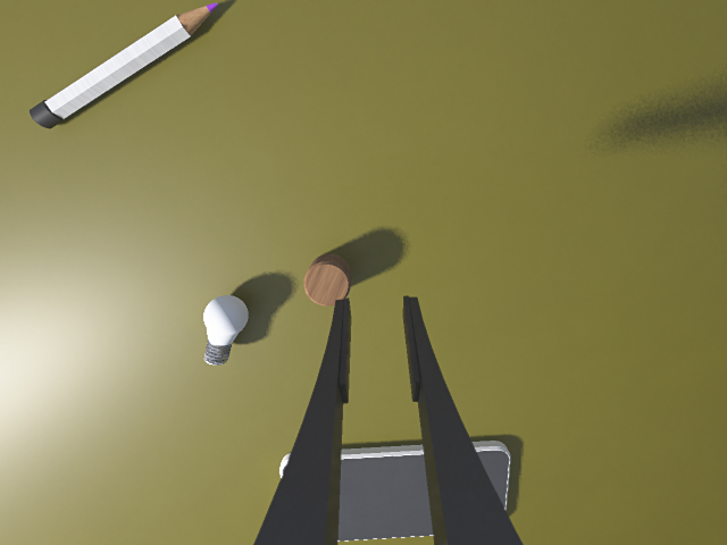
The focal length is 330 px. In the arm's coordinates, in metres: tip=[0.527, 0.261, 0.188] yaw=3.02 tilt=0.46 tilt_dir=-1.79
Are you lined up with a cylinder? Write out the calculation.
Cylinder: pixel (327, 279)
Where the gripper would land: (367, 251)
Gap right in the picture ~ -0.022 m
Gap up in the picture ~ -0.010 m
Picture right, in the arm's axes = (cos(yaw), sin(yaw)) = (cos(3.02), sin(3.02)) = (-0.993, 0.121)
Picture up, in the arm's axes = (-sin(yaw), cos(yaw)) = (-0.121, -0.993)
Move = gap right * picture right + gap up * picture up = -0.022 * (-0.993, 0.121) + (-0.010) * (-0.121, -0.993) = (0.023, 0.007) m
Target = tip + move = (0.527, 0.261) + (0.023, 0.007) = (0.550, 0.268) m
Length of the move = sqrt(0.023**2 + 0.007**2) = 0.024 m
Lined up (within 0.02 m)? 0.024 >= 0.02, so no
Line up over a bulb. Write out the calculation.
Bulb: pixel (223, 327)
Where the gripper would land: (367, 251)
Gap right in the picture ~ -0.082 m
Gap up in the picture ~ -0.033 m
Picture right, in the arm's axes = (cos(yaw), sin(yaw)) = (cos(3.02), sin(3.02)) = (-0.993, 0.121)
Picture up, in the arm's axes = (-sin(yaw), cos(yaw)) = (-0.121, -0.993)
Move = gap right * picture right + gap up * picture up = -0.082 * (-0.993, 0.121) + (-0.033) * (-0.121, -0.993) = (0.085, 0.023) m
Target = tip + move = (0.527, 0.261) + (0.085, 0.023) = (0.612, 0.284) m
Length of the move = sqrt(0.085**2 + 0.023**2) = 0.088 m
Already lined up (within 0.02 m)? 0.088 >= 0.02, so no
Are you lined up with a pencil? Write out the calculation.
Pencil: pixel (119, 67)
Where the gripper would land: (367, 251)
Gap right in the picture ~ -0.115 m
Gap up in the picture ~ 0.099 m
Picture right, in the arm's axes = (cos(yaw), sin(yaw)) = (cos(3.02), sin(3.02)) = (-0.993, 0.121)
Picture up, in the arm's axes = (-sin(yaw), cos(yaw)) = (-0.121, -0.993)
Move = gap right * picture right + gap up * picture up = -0.115 * (-0.993, 0.121) + 0.099 * (-0.121, -0.993) = (0.102, -0.112) m
Target = tip + move = (0.527, 0.261) + (0.102, -0.112) = (0.629, 0.149) m
Length of the move = sqrt(0.102**2 + (-0.112)**2) = 0.151 m
Lined up (within 0.02 m)? 0.151 >= 0.02, so no
